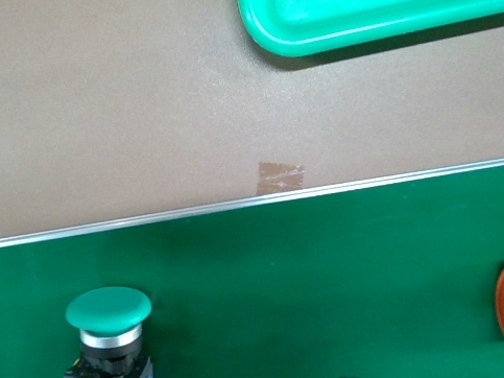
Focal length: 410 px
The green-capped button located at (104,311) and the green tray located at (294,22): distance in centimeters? 19.6
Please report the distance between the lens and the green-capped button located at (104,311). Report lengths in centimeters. 19.0
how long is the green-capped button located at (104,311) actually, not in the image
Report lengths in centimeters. 3.9
